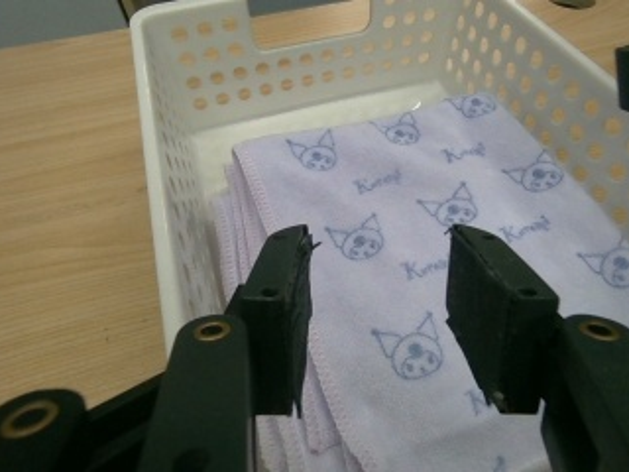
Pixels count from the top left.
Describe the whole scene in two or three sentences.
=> A white plastic basket with round holes in its sides sits on a light wood-look surface. Inside it is a stack of folded pale lilac cloths, the top one printed with blue cartoon faces and lettering. The two black fingers of a gripper reach in from the bottom of the view.
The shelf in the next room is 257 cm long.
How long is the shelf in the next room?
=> The shelf in the next room is 257 cm long.
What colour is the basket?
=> The basket is white.
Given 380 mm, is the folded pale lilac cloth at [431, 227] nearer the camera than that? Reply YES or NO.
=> YES
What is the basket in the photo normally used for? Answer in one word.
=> Storage
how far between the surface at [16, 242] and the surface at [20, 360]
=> Measured in 3D, the distance from the surface at [16, 242] to the surface at [20, 360] is 78 mm.
